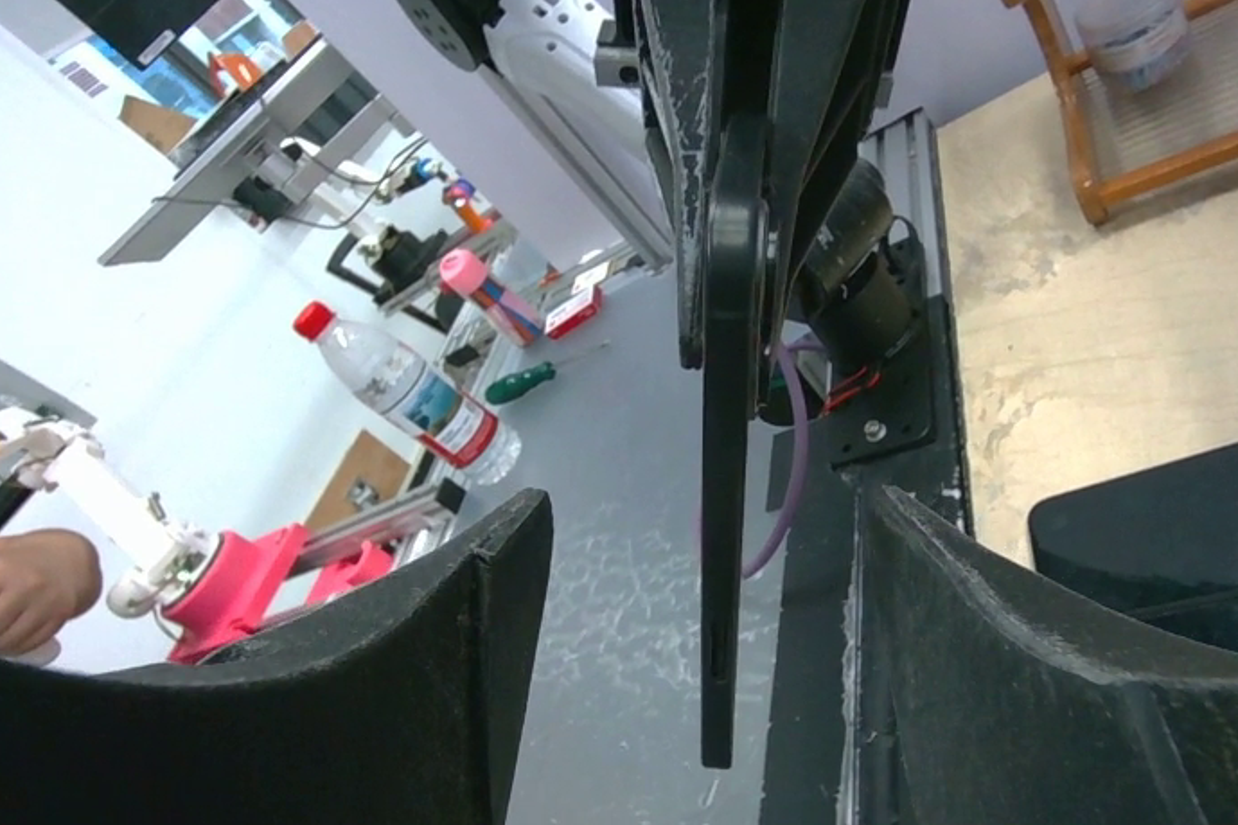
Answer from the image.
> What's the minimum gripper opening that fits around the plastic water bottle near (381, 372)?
59 millimetres
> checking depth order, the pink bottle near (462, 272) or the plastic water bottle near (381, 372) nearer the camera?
the plastic water bottle
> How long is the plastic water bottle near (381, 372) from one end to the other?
230 millimetres
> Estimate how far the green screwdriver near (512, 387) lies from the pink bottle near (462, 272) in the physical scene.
133 millimetres
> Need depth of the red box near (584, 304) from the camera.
864 millimetres
